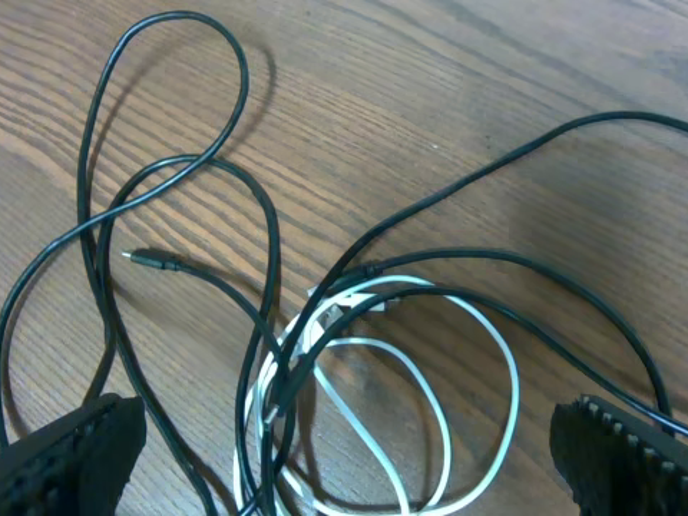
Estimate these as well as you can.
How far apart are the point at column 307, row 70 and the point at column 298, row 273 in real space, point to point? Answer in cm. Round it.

14 centimetres.

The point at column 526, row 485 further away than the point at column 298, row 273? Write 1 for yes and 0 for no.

0

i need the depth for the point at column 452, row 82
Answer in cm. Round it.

28 centimetres.

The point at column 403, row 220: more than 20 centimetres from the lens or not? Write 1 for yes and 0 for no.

1

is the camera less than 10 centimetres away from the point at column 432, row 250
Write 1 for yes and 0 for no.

0

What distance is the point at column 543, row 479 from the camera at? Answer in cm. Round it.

20 centimetres.

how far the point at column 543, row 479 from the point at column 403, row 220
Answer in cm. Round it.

14 centimetres.

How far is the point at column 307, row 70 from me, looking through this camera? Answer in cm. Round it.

29 centimetres.

